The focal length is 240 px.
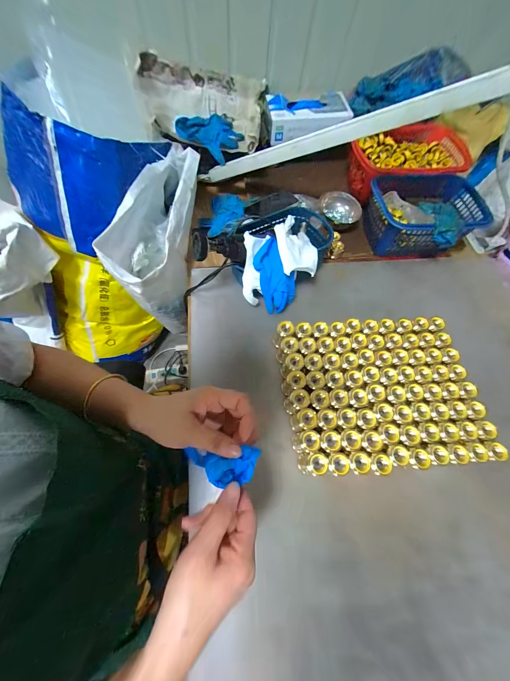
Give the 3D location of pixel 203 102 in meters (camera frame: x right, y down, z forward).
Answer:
(-0.155, -0.707, 0.710)

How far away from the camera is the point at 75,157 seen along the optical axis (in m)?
0.465

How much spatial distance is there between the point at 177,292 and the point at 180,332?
370 mm

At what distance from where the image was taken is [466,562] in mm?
361

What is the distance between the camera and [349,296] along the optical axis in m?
0.563

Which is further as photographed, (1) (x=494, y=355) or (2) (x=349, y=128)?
(1) (x=494, y=355)

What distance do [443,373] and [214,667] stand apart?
20.82 inches

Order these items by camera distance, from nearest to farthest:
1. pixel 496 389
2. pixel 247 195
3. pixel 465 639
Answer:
pixel 465 639
pixel 496 389
pixel 247 195

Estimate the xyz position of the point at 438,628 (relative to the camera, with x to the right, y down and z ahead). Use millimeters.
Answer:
(249, 390, 324)

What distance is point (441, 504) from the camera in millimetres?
402

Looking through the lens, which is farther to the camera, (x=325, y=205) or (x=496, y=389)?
(x=325, y=205)

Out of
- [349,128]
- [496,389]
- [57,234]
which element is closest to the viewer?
[349,128]

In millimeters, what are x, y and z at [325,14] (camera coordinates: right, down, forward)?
(164, -758, 556)

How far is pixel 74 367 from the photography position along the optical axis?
30.4 centimetres

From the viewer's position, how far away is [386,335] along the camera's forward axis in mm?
449

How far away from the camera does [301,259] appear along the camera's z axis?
45.4cm

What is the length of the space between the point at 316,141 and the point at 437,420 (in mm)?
564

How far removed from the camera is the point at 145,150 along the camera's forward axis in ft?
1.692

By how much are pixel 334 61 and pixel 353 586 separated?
1.306 meters

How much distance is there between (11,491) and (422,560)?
51.4 cm

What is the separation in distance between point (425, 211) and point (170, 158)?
1.911 feet

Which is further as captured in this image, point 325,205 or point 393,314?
point 325,205

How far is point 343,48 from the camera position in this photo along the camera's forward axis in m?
0.718
